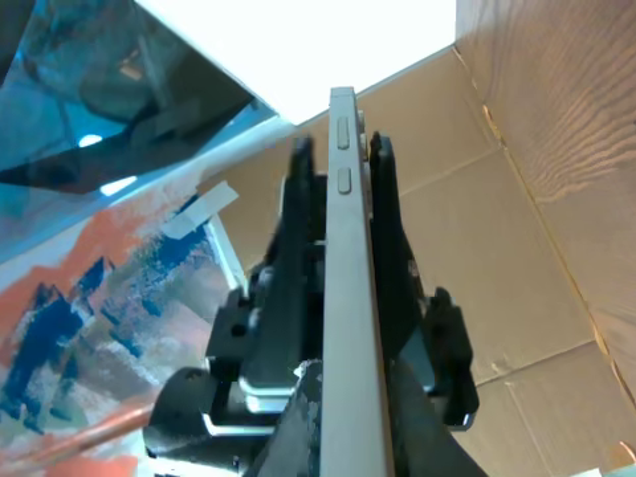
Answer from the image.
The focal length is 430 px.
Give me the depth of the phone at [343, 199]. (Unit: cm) 10.1 cm
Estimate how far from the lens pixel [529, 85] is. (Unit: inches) 21.1 in
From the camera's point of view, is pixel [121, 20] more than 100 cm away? no
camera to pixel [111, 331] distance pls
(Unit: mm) 973 mm
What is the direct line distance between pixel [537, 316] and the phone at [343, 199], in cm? 77.9 cm
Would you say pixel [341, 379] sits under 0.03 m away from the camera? no
